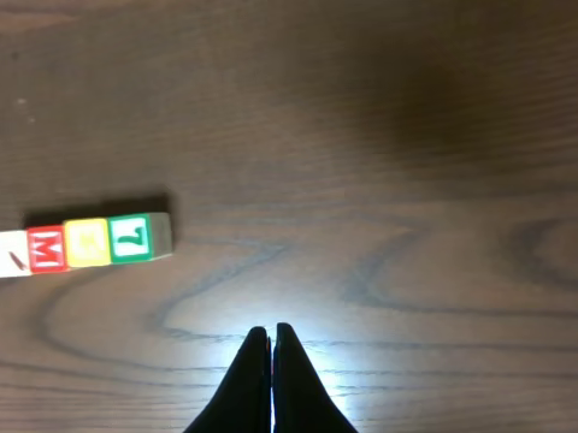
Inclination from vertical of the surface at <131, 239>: 90°
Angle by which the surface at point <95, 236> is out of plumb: 88°
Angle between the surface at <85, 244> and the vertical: 88°
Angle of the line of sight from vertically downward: 7°
